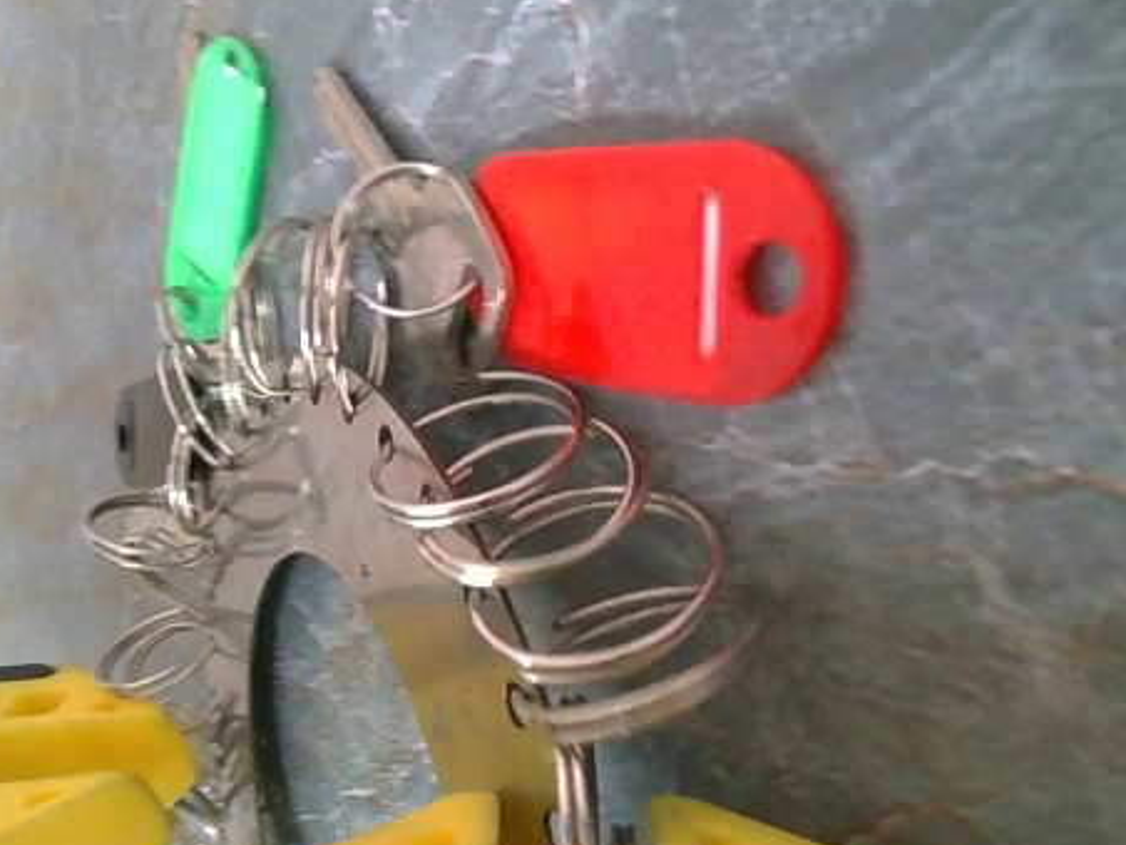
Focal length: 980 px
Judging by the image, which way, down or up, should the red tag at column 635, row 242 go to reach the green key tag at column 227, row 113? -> up
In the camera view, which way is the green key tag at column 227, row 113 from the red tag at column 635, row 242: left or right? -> left
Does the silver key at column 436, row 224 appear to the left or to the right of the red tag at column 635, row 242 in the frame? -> left
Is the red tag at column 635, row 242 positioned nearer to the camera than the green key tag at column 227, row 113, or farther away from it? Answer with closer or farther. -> closer
